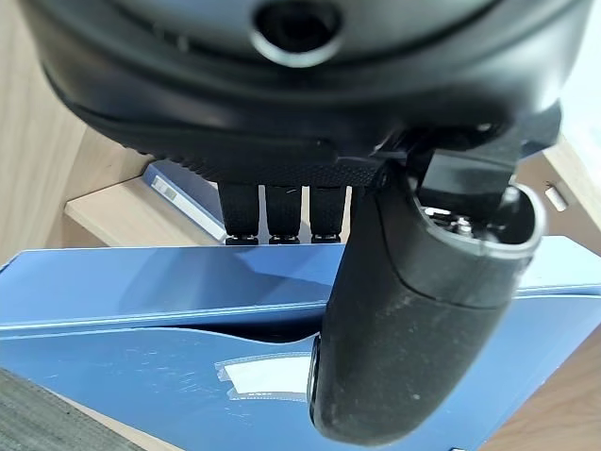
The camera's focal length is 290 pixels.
1. Find the depth of point column 275, row 390.
Options: 51.9 cm | 111.1 cm | 11.3 cm | 24.2 cm
11.3 cm
2. In terms of distance from the camera, by what margin does point column 508, row 412 exceed point column 148, row 348?
Options: 3.6 cm | 2.5 cm | 5.1 cm
5.1 cm
3. Which object has the greater depth, point column 475, row 111 or point column 404, row 434?
Options: point column 475, row 111 | point column 404, row 434
point column 404, row 434
4. Of point column 298, row 317 and point column 238, row 410, which lies nearer to the camera?
Options: point column 238, row 410 | point column 298, row 317
point column 298, row 317
5. Now find how far point column 298, row 317 is from point column 475, row 111.
Options: 7.4 cm | 4.7 cm
7.4 cm
6. Using depth, how far is point column 238, row 410 from point column 404, row 434?
Options: 7.4 cm | 14.6 cm
7.4 cm
